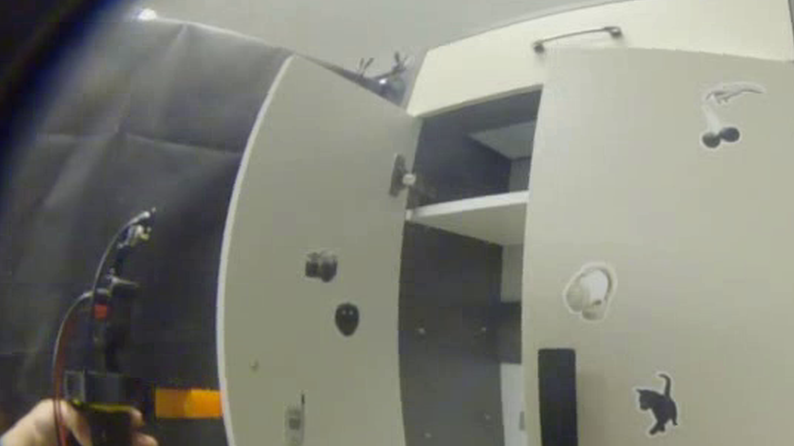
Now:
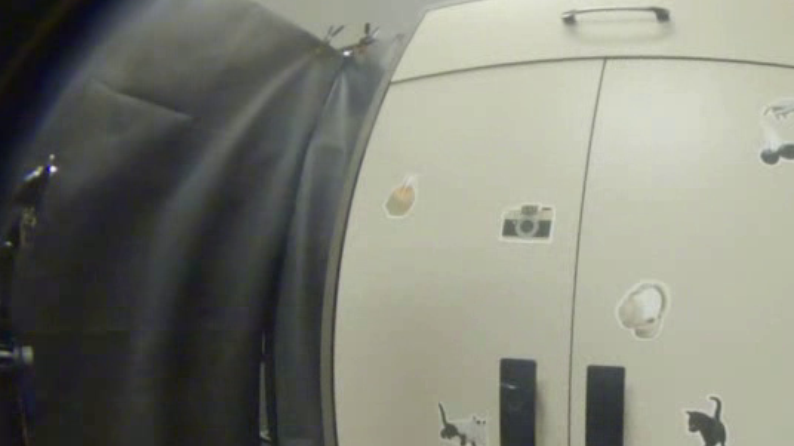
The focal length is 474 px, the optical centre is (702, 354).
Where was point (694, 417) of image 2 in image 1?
[644, 395]
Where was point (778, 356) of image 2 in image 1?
[720, 332]
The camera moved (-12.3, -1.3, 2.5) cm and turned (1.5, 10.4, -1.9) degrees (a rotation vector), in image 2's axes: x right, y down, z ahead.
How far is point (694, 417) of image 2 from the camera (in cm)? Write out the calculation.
In image 1: (644, 395)
Lens distortion: too large to triangulate
Depth ~ 38.7 cm
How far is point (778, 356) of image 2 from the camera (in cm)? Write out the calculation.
In image 1: (720, 332)
Lens distortion: small
Corrected for the turn = (720, 332) rotated by (-1.5, -10.4, 1.9) degrees = (634, 343)
Disparity in x = 634 - 778 = -144 px
Pixels from centre = 634 - 702 = -68 px
Depth = (focal length * move right - pixels from centre * move ahead) / disparity = (474 * (-12.3) - (-68) * 2.5) / (-144) = (-5830.2 - (-170)) / (-144) = -5660.2 / (-144) = 39.3 cm
